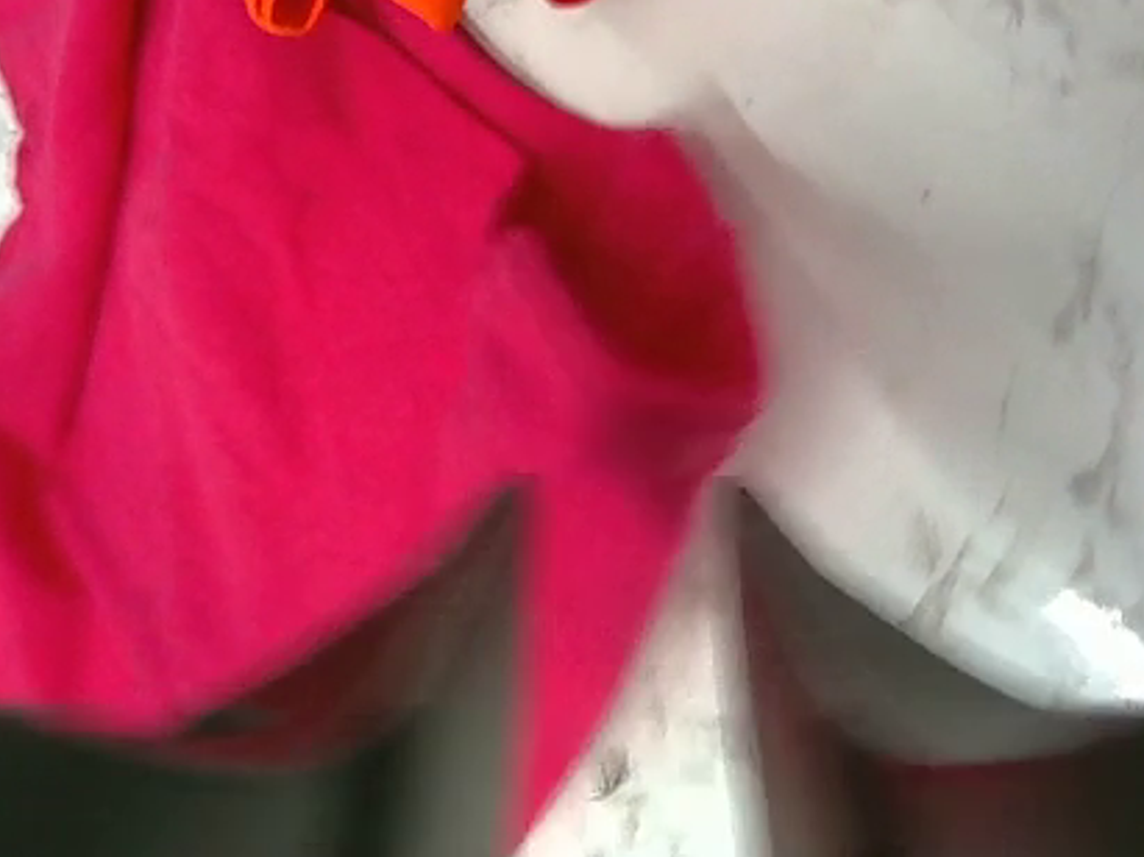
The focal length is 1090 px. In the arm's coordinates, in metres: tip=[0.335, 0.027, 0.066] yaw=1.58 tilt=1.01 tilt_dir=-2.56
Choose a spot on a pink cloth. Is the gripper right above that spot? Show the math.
Pink cloth: pixel (321, 285)
Where the gripper would land: (831, 457)
Gap right in the image ≈ -0.138 m
Gap up in the image ≈ 0.030 m
Image right, in the arm's axes = (cos(yaw), sin(yaw)) = (cos(1.58), sin(1.58)) = (-0.009, 1.000)
Image up, in the arm's axes = (-sin(yaw), cos(yaw)) = (-1.000, -0.009)
Move = gap right × image right + gap up × image up = -0.138 × (-0.009, 1.000) + 0.030 × (-1.000, -0.009) = (-0.029, -0.138) m
Target = tip + move = (0.335, 0.027) + (-0.029, -0.138) = (0.306, -0.111) m
Distance to move = √((-0.029)² + (-0.138)²) = 0.141 m
Lined up (within 0.02 m)? 0.141 ≥ 0.02, so no
